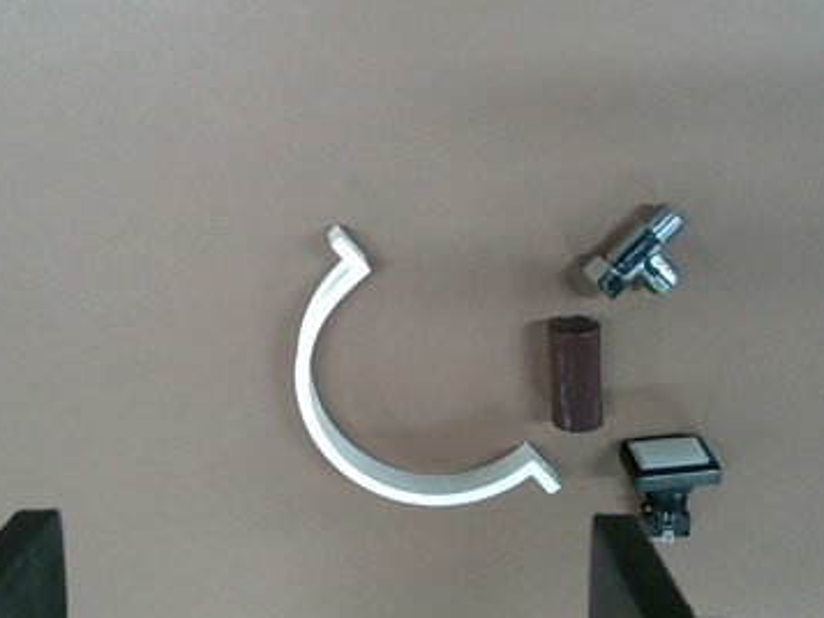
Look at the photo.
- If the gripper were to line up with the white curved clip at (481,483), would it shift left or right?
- right
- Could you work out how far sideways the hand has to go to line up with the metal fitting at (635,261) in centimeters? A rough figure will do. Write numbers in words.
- fifteen centimetres to the right
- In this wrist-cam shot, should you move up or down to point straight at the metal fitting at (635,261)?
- up
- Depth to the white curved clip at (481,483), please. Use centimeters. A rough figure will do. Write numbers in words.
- fifty-three centimetres
